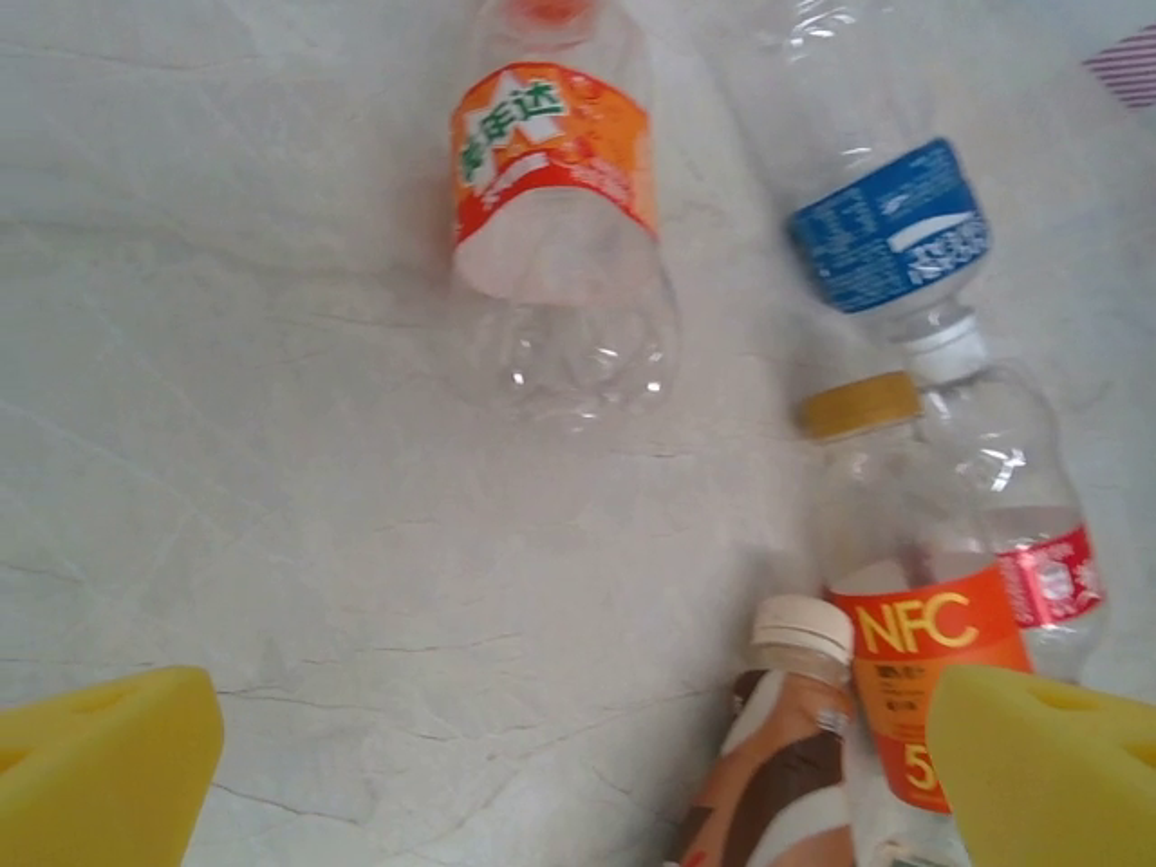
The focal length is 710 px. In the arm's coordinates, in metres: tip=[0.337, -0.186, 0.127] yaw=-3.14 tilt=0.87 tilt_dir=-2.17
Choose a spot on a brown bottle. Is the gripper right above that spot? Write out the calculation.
Brown bottle: pixel (768, 808)
Where the gripper would land: (337, 656)
Error right in the image ≈ 0.109 m
Error up in the image ≈ -0.043 m
Image right, in the arm's axes = (cos(yaw), sin(yaw)) = (cos(-3.14), sin(-3.14)) = (-1.000, -0.002)
Image up, in the arm's axes = (-sin(yaw), cos(yaw)) = (0.002, -1.000)
Move = error right · image right + error up · image up = 0.109 · (-1.000, -0.002) + (-0.043) · (0.002, -1.000) = (-0.109, 0.043) m
New position = tip + move = (0.337, -0.186) + (-0.109, 0.043) = (0.228, -0.143) m
Distance to move = √((-0.109)² + 0.043²) = 0.117 m
Lined up (within 0.02 m)? 0.117 ≥ 0.02, so no
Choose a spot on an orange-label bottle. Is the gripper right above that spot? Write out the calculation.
Orange-label bottle: pixel (535, 125)
Where the gripper would land: (337, 656)
Error right in the image ≈ 0.024 m
Error up in the image ≈ 0.128 m
Image right, in the arm's axes = (cos(yaw), sin(yaw)) = (cos(-3.14), sin(-3.14)) = (-1.000, -0.002)
Image up, in the arm's axes = (-sin(yaw), cos(yaw)) = (0.002, -1.000)
Move = error right · image right + error up · image up = 0.024 · (-1.000, -0.002) + 0.128 · (0.002, -1.000) = (-0.024, -0.128) m
New position = tip + move = (0.337, -0.186) + (-0.024, -0.128) = (0.313, -0.314) m
Distance to move = √((-0.024)² + (-0.128)²) = 0.130 m
Lined up (within 0.02 m)? 0.130 ≥ 0.02, so no
